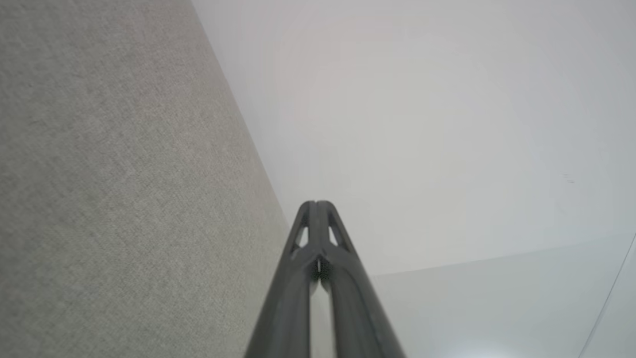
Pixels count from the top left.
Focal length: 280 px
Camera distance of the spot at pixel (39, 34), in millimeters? 140
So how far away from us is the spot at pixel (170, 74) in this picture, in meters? 0.249
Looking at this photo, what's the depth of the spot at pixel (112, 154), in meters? 0.173
